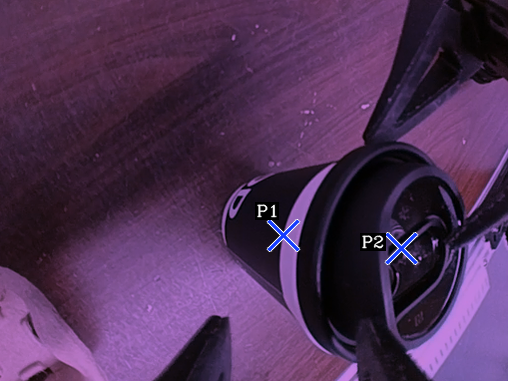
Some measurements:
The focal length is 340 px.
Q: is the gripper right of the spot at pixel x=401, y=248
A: No.
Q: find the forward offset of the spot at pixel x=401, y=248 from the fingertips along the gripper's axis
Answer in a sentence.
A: The approach-axis offset between the TCP and the spot at pixel x=401, y=248 is 2 centimeters.
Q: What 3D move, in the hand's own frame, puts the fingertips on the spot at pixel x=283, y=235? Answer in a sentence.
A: The arm brings its fingertips to the spot at pixel x=283, y=235 by translating the gripper 0 centimeters left, 1 centimeter up and 3 centimeters forward.
